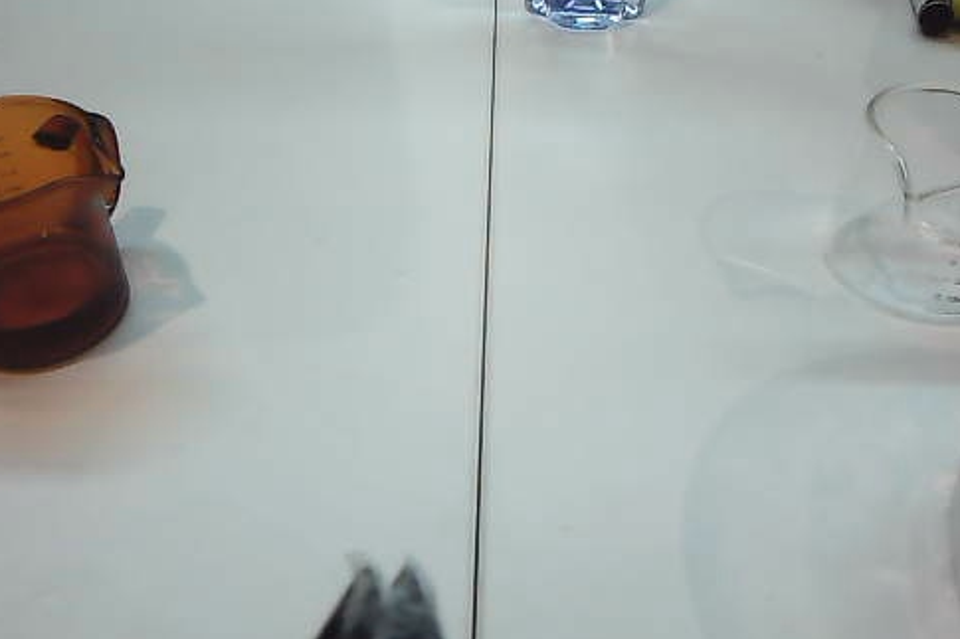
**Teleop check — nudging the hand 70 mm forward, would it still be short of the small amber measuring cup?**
yes

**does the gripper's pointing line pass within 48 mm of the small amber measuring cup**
no

